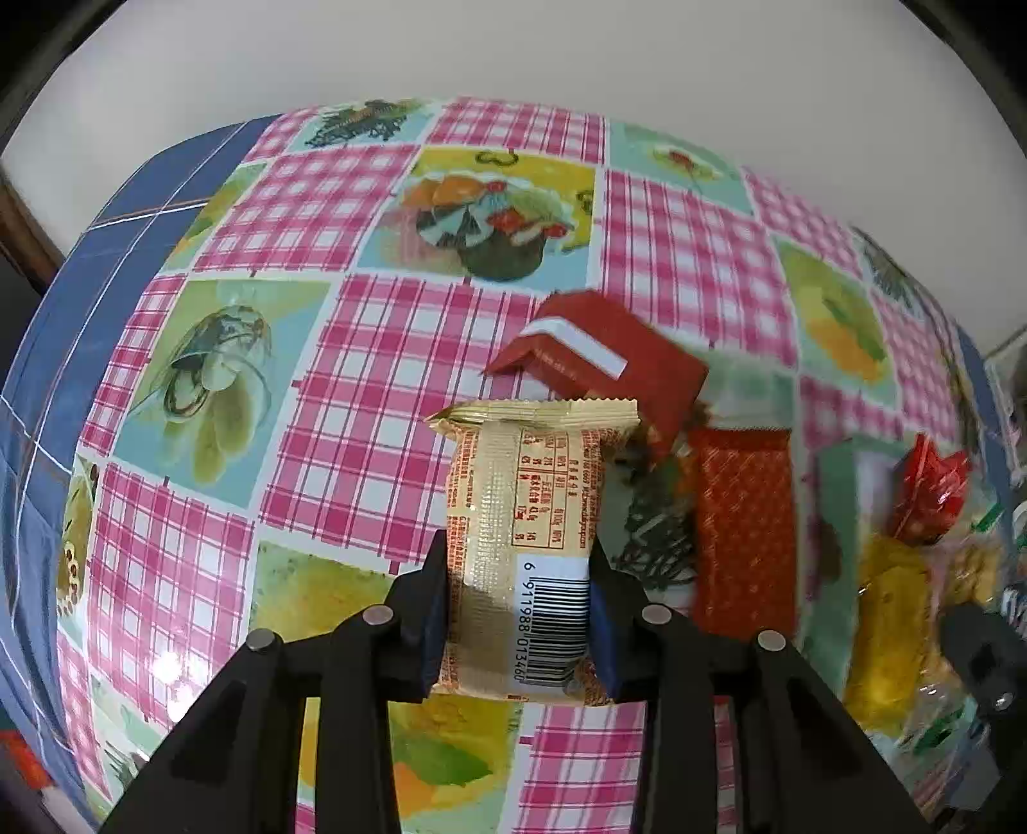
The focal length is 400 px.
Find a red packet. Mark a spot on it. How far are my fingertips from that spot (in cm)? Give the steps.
Where the fingertips would meet: at (511, 543), depth: about 13.1 cm
Red packet: at (583, 346), depth: about 14.0 cm
Ahead = object depth - fingertip depth = 14.0 - 13.1 = 0.9 cm
Right of the fingertips: about 2.6 cm
Down from the fingertips: about -6.9 cm
Total distance = sqrt(ahead^2 + right^2 + down^2) = sqrt(0.9^2 + 2.6^2 + (-6.9)^2) = 7.4 cm
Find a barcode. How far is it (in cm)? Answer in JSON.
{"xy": [558, 621], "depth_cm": 9.1}
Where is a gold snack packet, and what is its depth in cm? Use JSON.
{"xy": [526, 470], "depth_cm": 10.1}
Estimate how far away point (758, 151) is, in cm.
22.2
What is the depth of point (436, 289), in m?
0.171
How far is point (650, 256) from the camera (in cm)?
18.6
